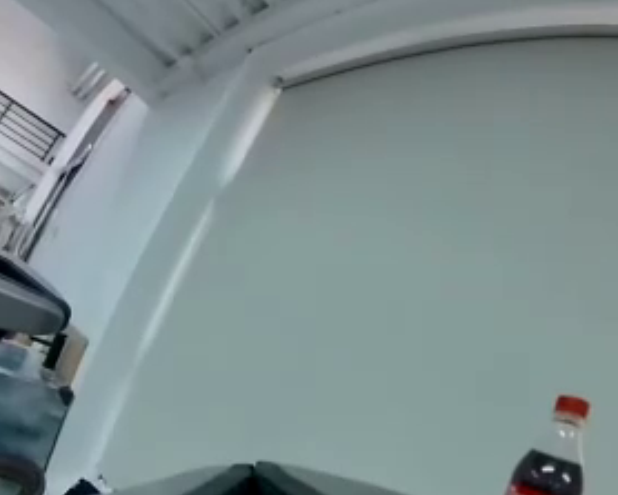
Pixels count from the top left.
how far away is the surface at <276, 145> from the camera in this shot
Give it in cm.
roughly 151.4 cm
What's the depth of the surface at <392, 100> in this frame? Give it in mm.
roughly 1253 mm
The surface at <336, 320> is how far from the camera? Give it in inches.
roughly 35.7 in
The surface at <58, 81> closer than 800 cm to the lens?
yes
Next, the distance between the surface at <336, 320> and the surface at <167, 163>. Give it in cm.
roughly 121.0 cm
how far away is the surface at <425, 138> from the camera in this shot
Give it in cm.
roughly 107.7 cm
